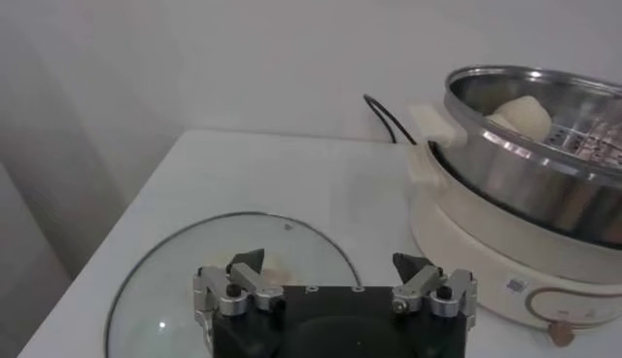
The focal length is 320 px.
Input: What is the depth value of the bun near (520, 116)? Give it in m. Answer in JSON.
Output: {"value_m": 0.412}
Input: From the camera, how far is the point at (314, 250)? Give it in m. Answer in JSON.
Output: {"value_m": 0.440}
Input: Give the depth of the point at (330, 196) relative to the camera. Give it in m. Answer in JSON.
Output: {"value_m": 0.543}
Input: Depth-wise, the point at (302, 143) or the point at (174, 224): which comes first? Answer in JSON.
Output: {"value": "point at (174, 224)"}
